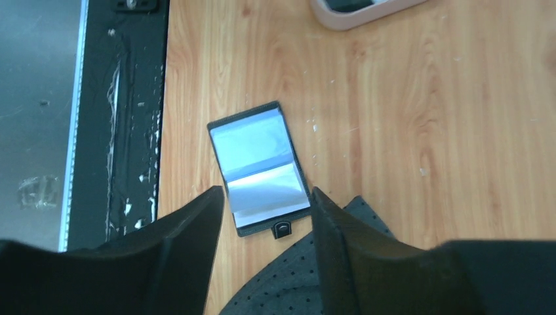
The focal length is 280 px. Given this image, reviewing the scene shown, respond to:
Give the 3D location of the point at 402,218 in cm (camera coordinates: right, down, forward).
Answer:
(16.5, 8.1, 36.3)

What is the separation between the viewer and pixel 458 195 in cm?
36.3

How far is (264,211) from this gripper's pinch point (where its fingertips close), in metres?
0.206

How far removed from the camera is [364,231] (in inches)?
3.44

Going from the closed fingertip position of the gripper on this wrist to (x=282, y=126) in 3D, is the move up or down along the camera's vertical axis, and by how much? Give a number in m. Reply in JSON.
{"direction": "up", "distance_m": 0.058}

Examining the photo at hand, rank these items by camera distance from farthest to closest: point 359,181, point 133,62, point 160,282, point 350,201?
point 133,62 → point 359,181 → point 350,201 → point 160,282

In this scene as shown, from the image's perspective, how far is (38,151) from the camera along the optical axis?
1.288 feet

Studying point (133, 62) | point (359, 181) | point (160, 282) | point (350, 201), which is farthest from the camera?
point (133, 62)

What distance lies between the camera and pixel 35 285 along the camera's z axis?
0.131 feet

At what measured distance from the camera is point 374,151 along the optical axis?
0.375m

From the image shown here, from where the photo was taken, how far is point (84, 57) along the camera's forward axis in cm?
40.7

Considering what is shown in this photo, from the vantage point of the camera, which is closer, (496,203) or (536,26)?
(496,203)

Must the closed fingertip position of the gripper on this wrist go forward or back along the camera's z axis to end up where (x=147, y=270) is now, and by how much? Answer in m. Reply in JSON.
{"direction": "back", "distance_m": 0.083}

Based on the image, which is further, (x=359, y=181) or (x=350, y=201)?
(x=359, y=181)

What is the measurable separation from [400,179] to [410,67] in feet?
0.508

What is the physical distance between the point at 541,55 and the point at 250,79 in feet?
1.306

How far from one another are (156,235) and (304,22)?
1.289ft

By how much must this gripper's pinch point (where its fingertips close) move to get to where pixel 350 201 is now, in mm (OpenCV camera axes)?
(99, 37, 199)

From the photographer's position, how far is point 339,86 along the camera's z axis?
388 mm

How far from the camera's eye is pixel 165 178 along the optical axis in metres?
0.383

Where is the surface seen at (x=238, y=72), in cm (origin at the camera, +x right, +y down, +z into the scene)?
(-5.2, -11.7, 39.8)

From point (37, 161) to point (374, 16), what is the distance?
0.508 m

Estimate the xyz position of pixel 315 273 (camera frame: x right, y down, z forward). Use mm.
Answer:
(47, 137, 327)

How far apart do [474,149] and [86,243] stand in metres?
0.531

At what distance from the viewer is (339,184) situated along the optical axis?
1.219 ft

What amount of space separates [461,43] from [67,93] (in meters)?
0.562
